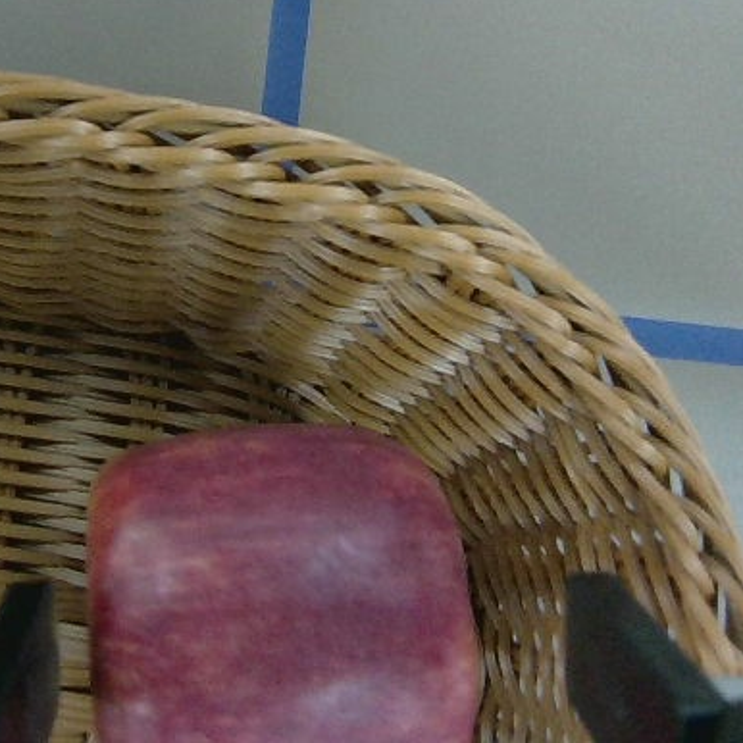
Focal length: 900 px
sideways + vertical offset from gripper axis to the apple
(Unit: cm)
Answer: left: 0.5 centimeters, then up: 0.4 centimeters
